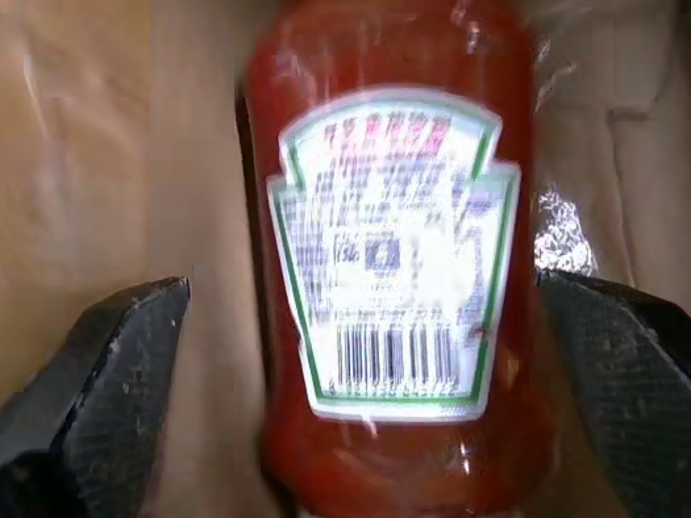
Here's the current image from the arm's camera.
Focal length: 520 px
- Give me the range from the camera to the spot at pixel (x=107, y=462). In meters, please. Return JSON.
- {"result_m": 0.065}
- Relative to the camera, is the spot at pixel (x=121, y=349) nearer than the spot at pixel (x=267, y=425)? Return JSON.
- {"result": true}
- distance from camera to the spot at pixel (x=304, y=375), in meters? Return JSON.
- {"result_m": 0.105}
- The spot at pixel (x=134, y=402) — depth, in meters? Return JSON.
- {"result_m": 0.072}
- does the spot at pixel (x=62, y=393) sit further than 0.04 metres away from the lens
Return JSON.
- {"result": true}
